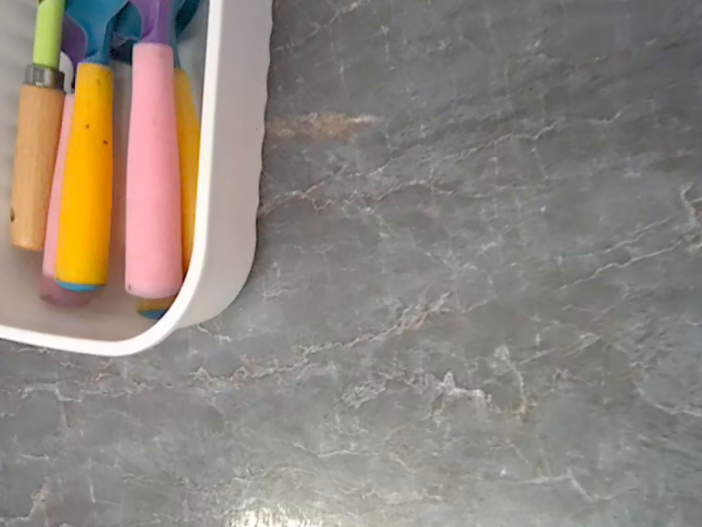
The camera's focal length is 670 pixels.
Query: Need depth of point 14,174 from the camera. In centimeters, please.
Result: around 33.5cm
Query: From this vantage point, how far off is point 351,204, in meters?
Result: around 0.308m
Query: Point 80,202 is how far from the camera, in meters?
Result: around 0.314m
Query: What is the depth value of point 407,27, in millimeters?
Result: around 303mm
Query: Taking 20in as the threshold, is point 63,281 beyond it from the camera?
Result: no
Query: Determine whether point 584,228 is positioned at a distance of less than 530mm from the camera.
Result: yes
